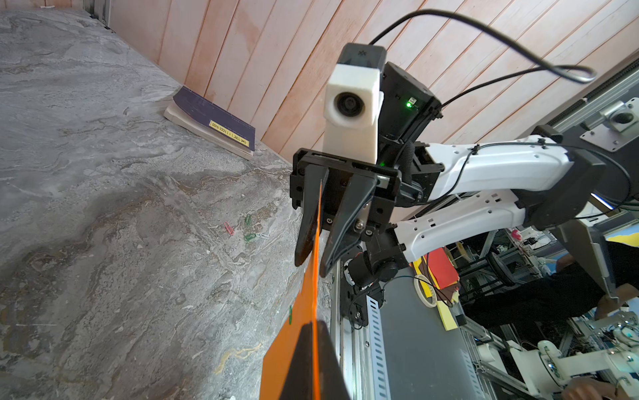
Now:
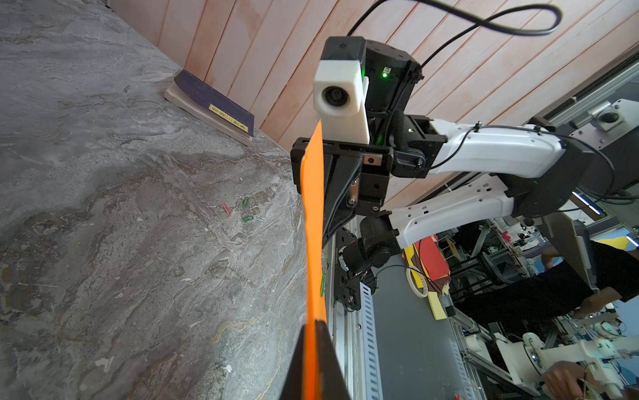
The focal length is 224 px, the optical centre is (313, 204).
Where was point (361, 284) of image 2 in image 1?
[368, 297]
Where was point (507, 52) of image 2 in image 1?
[513, 55]
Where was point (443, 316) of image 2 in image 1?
[454, 326]
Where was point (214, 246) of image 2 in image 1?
[216, 269]
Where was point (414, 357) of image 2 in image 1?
[425, 372]
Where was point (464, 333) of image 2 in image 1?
[476, 342]
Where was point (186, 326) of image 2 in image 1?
[189, 357]
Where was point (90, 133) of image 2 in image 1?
[90, 160]
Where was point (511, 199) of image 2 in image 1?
[522, 210]
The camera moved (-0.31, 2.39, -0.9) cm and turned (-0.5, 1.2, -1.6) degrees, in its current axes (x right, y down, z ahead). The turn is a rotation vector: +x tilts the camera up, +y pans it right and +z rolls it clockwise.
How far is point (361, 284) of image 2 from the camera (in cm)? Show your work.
In image 1: (368, 297)
Lens distortion: small
Without the rotation = (368, 297) rotated by (0.5, -1.2, 1.6) degrees = (360, 296)
Disparity in y = 296 - 284 = 12 px
Pixels from centre = 296 - 204 = 92 px
Depth = (focal length * move down - pixels from centre * move ahead) / disparity = (224 * 2.39 - 92 * (-0.9)) / 12 = (535.36 - (-82.8)) / 12 = 618.16 / 12 = 51.5 cm
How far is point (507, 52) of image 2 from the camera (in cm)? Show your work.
In image 1: (513, 55)
Lens distortion: small, but non-square pixels can throw off triangulation
Depth by eye: about 52.1 cm
